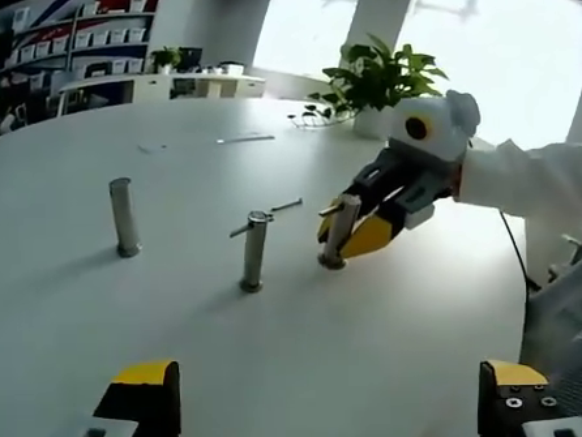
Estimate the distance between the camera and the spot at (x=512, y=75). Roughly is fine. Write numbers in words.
one hundred fifty-eight centimetres
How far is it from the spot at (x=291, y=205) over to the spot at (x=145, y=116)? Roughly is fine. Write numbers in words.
fifty-eight centimetres
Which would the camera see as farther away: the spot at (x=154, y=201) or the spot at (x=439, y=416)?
the spot at (x=154, y=201)
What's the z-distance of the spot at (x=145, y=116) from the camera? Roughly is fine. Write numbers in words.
sixty-five centimetres
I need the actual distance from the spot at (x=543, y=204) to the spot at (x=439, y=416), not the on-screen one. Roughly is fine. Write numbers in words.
twenty-eight centimetres
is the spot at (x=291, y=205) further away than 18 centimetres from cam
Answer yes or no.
yes
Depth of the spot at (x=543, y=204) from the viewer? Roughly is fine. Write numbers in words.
twenty-three centimetres
